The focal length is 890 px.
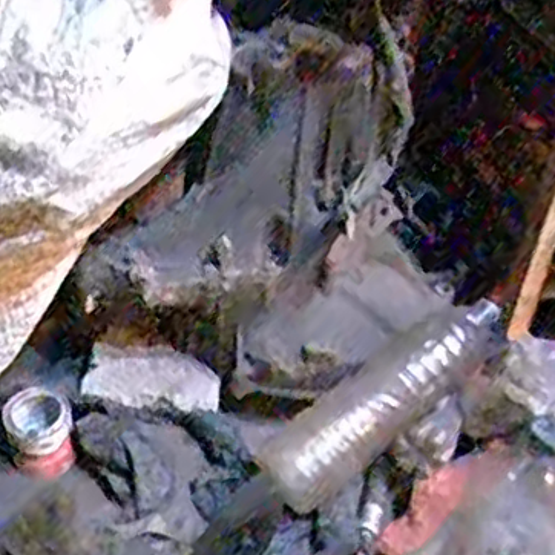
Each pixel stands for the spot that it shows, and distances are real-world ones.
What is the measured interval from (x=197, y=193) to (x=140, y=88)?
0.222 m

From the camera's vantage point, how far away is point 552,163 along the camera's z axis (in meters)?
0.898

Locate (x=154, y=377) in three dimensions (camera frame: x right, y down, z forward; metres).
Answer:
(-0.145, 0.118, 1.042)

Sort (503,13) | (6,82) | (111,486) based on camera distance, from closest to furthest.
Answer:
(6,82) < (503,13) < (111,486)

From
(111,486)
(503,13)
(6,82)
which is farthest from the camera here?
(111,486)

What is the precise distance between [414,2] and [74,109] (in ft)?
1.195

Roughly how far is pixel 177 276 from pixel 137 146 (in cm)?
21.1

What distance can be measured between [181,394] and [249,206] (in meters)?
0.240

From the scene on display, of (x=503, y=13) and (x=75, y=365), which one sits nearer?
(x=503, y=13)

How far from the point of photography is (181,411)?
1.033 m

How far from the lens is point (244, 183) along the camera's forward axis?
961mm

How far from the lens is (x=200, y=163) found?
0.946 metres

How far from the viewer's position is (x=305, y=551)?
0.921 metres

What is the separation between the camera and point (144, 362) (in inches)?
41.36

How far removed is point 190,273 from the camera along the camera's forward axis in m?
0.973

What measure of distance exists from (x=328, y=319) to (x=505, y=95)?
0.983 ft

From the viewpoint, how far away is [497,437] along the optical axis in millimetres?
957

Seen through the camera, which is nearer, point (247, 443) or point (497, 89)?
point (497, 89)

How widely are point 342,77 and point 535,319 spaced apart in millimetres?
392

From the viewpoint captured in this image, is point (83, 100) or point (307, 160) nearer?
point (83, 100)

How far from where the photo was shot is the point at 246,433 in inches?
40.17

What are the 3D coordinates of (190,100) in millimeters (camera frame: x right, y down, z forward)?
(-79, -162, 813)

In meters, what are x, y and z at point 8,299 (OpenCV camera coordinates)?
(-0.286, 0.024, 0.926)
